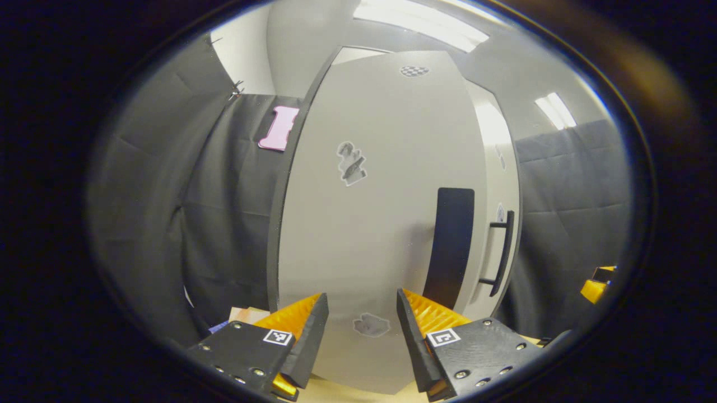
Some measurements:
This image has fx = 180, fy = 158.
Of the spot at (238, 251) and the spot at (409, 300), which is a longer way from the camera?
=> the spot at (238, 251)
How far off is the spot at (305, 315) from the spot at (440, 329)? A rough figure will do.
=> 4in
Would you say the spot at (247, 239) sits under 60in away from the camera?
=> yep
Identify the one closer to the camera: the spot at (440, 329) or the spot at (305, 315).
=> the spot at (440, 329)
What's the camera depth reading for the spot at (249, 131)? A rough figure will do.
=> 31in
